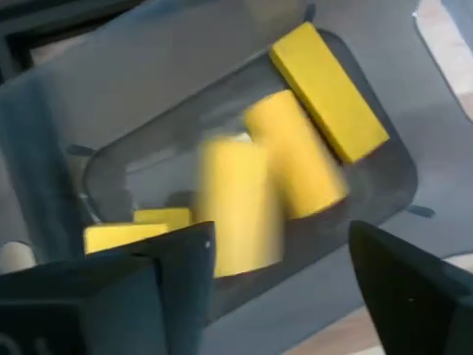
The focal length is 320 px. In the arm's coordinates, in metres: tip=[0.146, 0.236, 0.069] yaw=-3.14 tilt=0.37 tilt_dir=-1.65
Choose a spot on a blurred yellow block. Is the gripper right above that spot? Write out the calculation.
Blurred yellow block: pixel (236, 201)
Where the gripper would land: (273, 223)
Offset right in the picture: about -0.017 m
Offset up in the picture: about 0.011 m
Picture right, in the arm's axes = (cos(yaw), sin(yaw)) = (cos(-3.14), sin(-3.14)) = (-1.000, -0.002)
Picture up, in the arm's axes = (-sin(yaw), cos(yaw)) = (0.002, -1.000)
Move = offset right * picture right + offset up * picture up = -0.017 * (-1.000, -0.002) + 0.011 * (0.002, -1.000) = (0.017, -0.011) m
Target = tip + move = (0.146, 0.236) + (0.017, -0.011) = (0.163, 0.225) m
Length of the move = sqrt(0.017^2 + (-0.011)^2) = 0.02025 m
Lined up (within 0.02 m)? 0.02025 >= 0.02, so no
